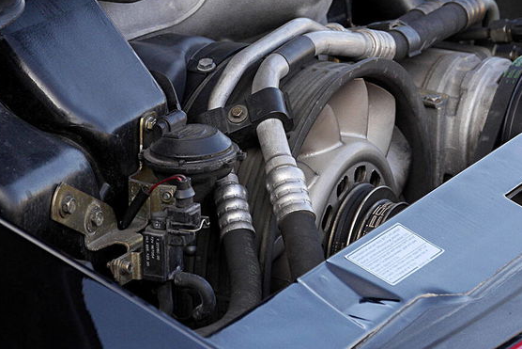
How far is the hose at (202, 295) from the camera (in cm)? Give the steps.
Opposite edges: (179, 269), (207, 317)
Actual span ≈ 3.9 cm
Span in pixels = √((207 − 179)² + (317 − 269)²) = 56 px
Focal length ≈ 2650 px
Depth = focal length × actual span ÷ span in pixels = 2650 × 3.9 ÷ 56 = 184.6 cm
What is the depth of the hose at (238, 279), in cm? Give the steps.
Opposite edges: (240, 229), (210, 335)
Actual span ≈ 7.7 cm
Span in pixels = √((240 − 210)² + (335 − 229)²) = 110 px
Depth = focal length × actual span ÷ span in pixels = 2650 × 7.7 ÷ 110 = 185.5 cm
